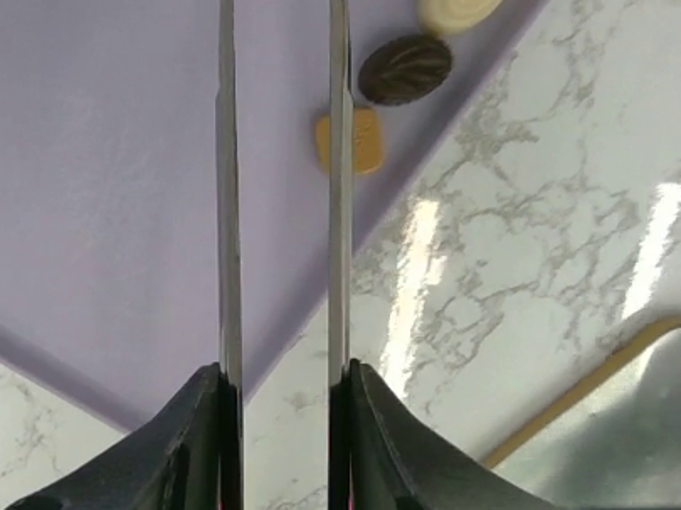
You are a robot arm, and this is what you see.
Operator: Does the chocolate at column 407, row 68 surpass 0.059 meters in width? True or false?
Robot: False
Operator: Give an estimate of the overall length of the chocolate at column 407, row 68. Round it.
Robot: Approx. 0.04 meters
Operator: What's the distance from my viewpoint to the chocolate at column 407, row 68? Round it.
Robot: Approx. 0.24 meters
